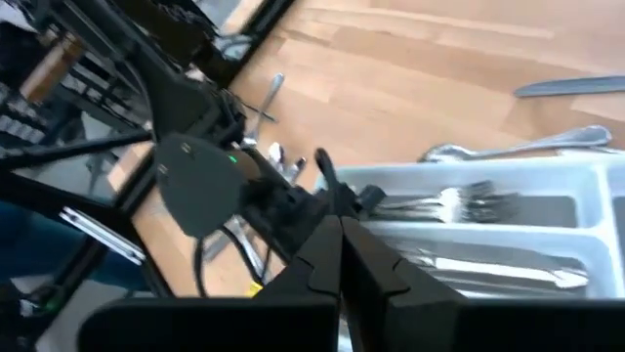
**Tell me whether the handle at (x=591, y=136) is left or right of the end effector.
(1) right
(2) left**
(1) right

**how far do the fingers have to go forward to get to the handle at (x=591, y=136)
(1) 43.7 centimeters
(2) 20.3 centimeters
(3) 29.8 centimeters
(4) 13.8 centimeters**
(2) 20.3 centimeters

